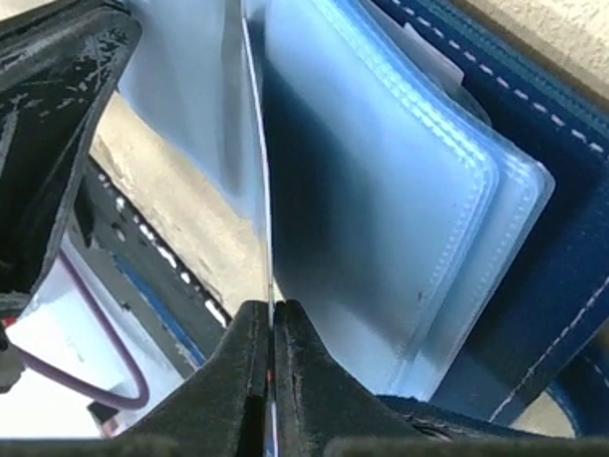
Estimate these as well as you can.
1. Is the separation between the spot at pixel (440,306) and the camera under 6.1 cm?
Options: Yes | No
No
2. Please tell me the depth of the spot at pixel (57,347) as seen from the camera.
Options: 32.1 cm | 81.4 cm | 51.1 cm
81.4 cm
3. How big is the depth gap between the spot at pixel (212,129) and the spot at pixel (509,88)?
Options: 7.2 cm | 10.3 cm
7.2 cm
4. Can you tell how far the spot at pixel (159,194) is from the camera?
Options: 27.4 cm | 16.8 cm
27.4 cm
5. What depth does the camera see the spot at pixel (109,50) at?
Options: 17.2 cm | 29.9 cm
17.2 cm
6. Distance between the spot at pixel (467,251) and the spot at pixel (440,306) please
Options: 3.2 cm | 1.6 cm
1.6 cm
7. what is distance of the spot at pixel (467,251) to the camera
Options: 101.2 cm | 47.8 cm | 22.5 cm | 10.6 cm
10.6 cm
